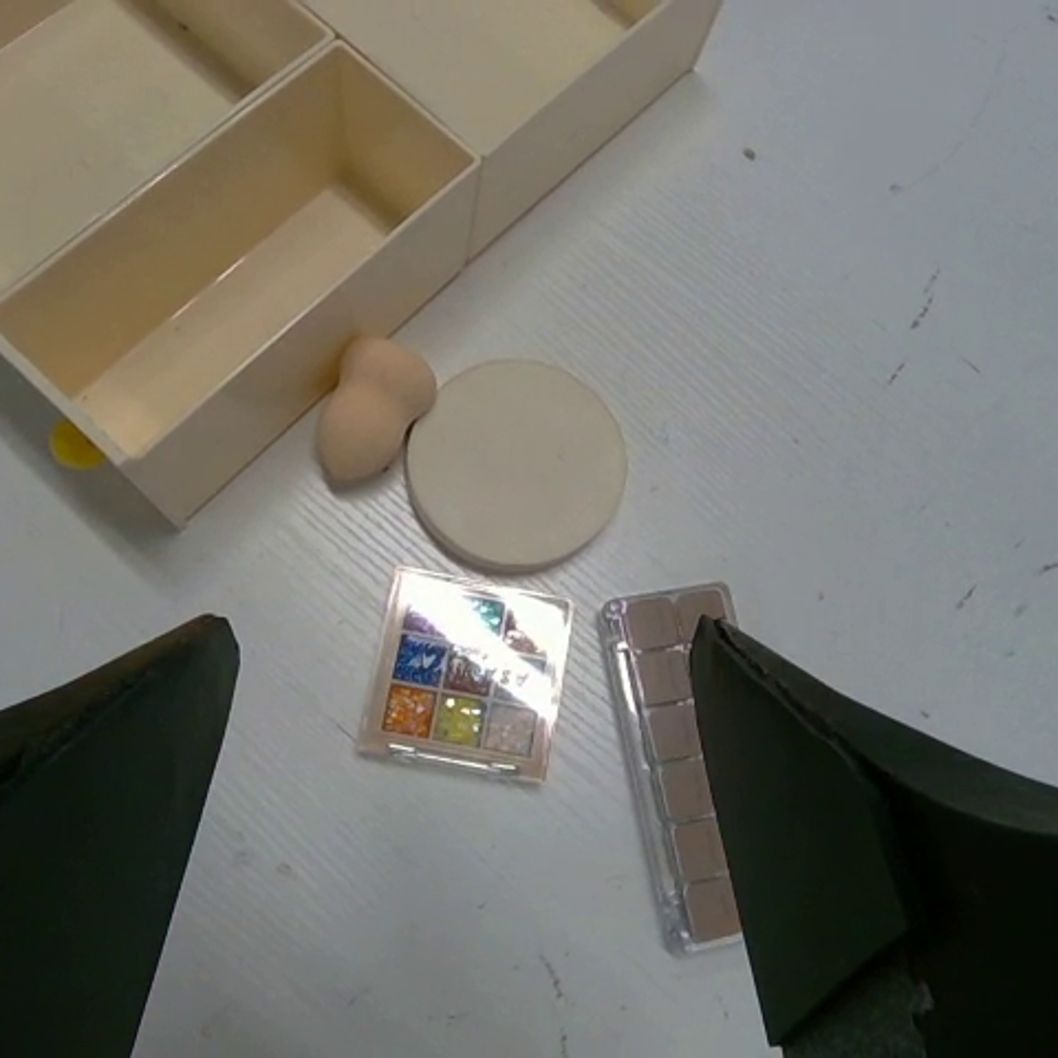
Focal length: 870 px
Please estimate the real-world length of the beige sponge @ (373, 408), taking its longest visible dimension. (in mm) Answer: That's around 60 mm.
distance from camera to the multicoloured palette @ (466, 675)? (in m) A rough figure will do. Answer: Depth: 0.33 m.
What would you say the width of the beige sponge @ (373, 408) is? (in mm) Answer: About 32 mm, judging by the image.
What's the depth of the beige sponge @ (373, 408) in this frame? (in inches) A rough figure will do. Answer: The depth is 13 in.
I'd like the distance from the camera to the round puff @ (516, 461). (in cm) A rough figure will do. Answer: Roughly 35 cm.
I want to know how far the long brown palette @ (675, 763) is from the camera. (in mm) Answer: It's 324 mm away.
